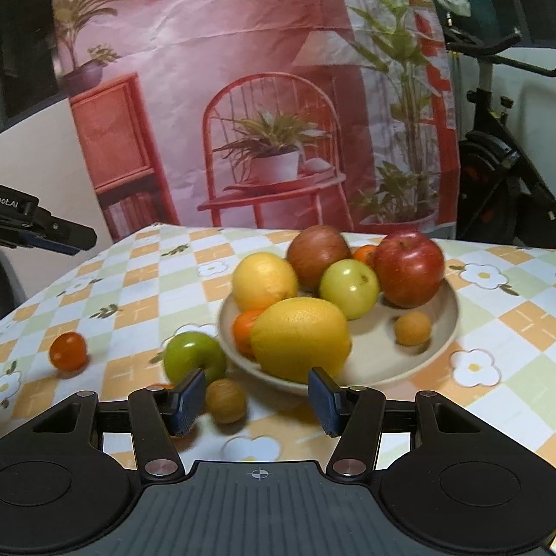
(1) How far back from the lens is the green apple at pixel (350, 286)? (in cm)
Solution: Roughly 23.0 centimetres.
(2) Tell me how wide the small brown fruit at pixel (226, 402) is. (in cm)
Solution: roughly 2.4 centimetres
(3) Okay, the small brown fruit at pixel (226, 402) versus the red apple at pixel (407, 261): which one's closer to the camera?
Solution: Looks like the small brown fruit.
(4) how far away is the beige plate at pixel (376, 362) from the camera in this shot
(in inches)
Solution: Somewhere near 8.2 inches.
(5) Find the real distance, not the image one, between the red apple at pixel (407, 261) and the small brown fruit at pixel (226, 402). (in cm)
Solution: They're about 16.2 centimetres apart.
